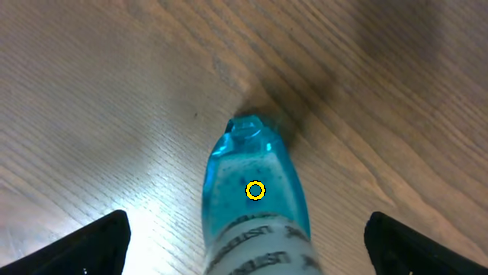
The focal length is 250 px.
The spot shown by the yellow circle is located 4.5 cm from the end effector's fingertips.
